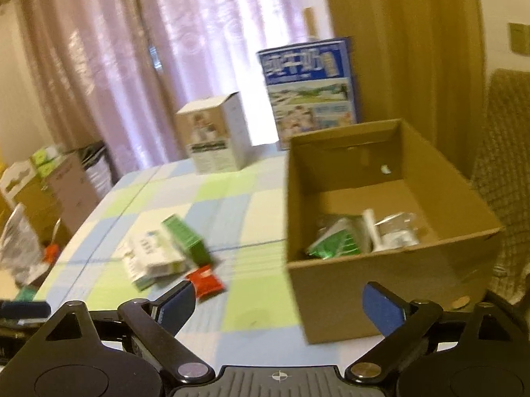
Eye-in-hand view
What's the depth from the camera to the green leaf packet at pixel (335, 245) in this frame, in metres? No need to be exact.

The depth is 0.35 m.

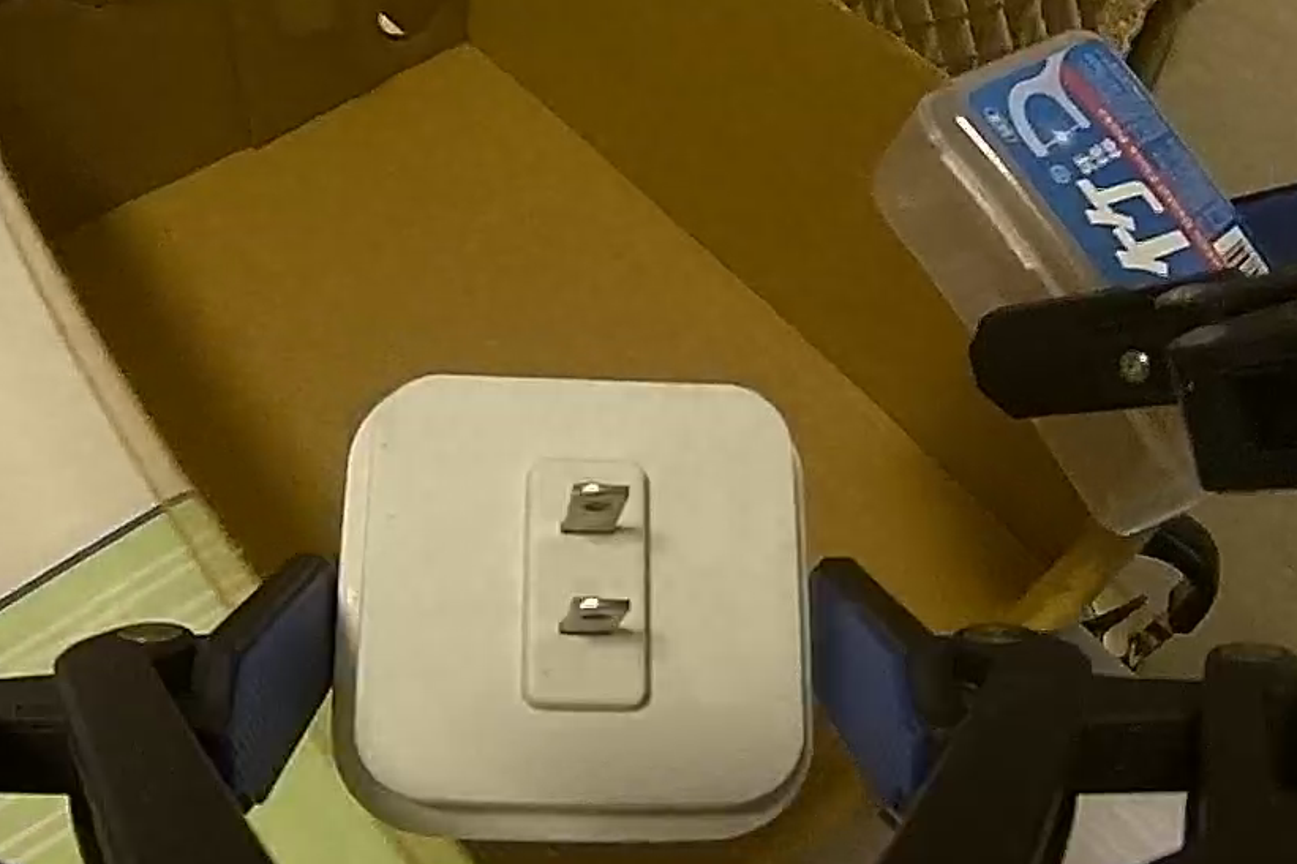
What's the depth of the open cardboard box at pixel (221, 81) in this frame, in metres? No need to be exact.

The depth is 0.41 m.

